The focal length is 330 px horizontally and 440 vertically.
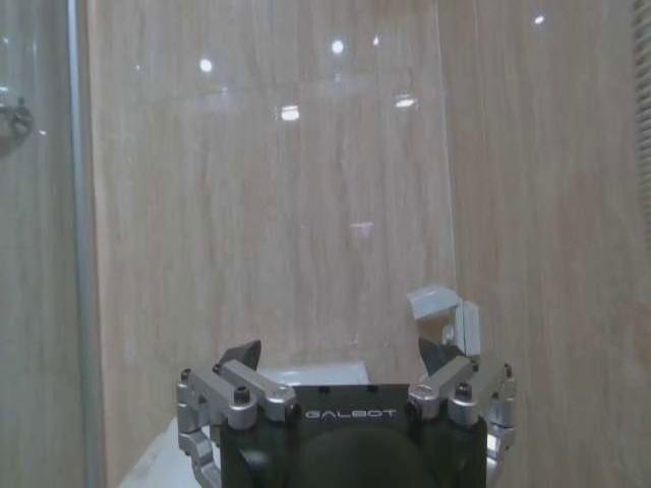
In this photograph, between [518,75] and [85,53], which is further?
[85,53]

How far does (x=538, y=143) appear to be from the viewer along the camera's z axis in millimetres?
512

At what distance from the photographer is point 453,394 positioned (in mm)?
136

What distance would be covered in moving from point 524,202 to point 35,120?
3.966 ft

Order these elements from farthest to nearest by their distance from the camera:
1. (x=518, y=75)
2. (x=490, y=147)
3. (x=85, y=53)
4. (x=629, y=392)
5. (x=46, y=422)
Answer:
(x=85, y=53) > (x=46, y=422) > (x=490, y=147) > (x=518, y=75) > (x=629, y=392)

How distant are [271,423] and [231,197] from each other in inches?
36.09

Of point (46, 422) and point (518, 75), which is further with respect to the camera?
point (46, 422)

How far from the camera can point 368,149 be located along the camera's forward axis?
3.167 feet

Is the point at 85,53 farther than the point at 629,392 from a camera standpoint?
Yes

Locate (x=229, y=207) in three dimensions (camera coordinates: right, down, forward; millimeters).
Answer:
(-303, -93, 983)

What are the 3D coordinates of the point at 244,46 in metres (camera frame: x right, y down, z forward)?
(-0.257, -0.456, 0.978)

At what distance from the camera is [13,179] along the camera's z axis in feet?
2.71

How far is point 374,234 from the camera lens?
965mm

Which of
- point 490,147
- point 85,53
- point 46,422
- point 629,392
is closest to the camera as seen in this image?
point 629,392

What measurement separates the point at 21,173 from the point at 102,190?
0.617 feet

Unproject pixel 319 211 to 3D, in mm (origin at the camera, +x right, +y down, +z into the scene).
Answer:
(-30, -83, 973)

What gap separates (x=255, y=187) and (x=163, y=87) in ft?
1.20

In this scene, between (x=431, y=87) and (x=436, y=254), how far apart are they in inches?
14.36

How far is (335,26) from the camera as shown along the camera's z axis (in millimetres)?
966

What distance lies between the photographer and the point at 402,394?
13.8 centimetres

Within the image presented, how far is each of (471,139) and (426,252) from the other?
27.6 cm

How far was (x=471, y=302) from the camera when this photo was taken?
0.82m

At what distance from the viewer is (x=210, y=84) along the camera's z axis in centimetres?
98.1
